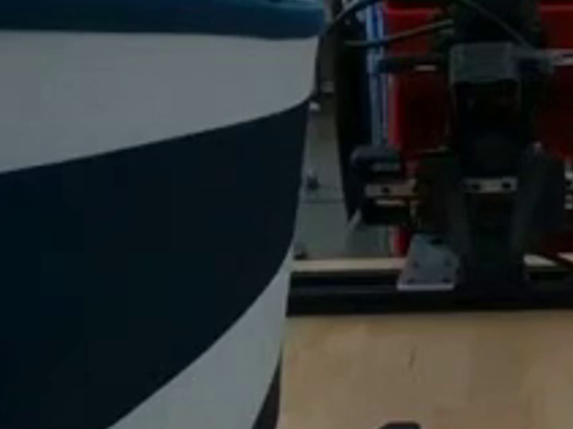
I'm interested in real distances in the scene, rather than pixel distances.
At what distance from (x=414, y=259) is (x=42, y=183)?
0.63 meters

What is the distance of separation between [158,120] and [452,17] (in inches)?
16.22

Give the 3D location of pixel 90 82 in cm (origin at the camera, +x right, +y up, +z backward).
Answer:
(-4.5, 3.1, -23.2)

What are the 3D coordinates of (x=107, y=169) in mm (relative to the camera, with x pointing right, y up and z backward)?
(-45, 11, -246)

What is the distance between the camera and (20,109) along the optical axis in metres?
0.21

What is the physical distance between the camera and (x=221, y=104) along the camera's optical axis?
0.968ft

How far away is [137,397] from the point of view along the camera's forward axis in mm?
290

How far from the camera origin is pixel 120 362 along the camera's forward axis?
0.917ft

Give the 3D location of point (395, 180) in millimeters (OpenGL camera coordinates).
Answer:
(75, 23, -610)

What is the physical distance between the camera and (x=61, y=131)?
0.23 meters

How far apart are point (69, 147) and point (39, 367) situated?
0.06 metres

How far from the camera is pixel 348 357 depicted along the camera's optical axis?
0.66 metres

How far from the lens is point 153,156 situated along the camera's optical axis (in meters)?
0.27

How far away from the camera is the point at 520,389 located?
0.56 m

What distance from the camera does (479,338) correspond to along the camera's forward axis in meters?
0.67
